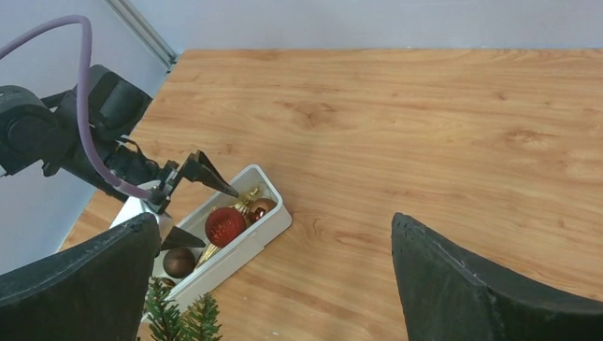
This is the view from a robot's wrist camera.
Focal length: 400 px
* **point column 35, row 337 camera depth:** 75 mm.
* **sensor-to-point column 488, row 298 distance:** 75 mm.
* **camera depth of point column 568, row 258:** 433 mm.
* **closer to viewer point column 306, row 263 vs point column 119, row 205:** Point column 306, row 263.
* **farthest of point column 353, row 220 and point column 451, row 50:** Point column 451, row 50.
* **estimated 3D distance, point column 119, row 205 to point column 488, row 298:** 794 mm.
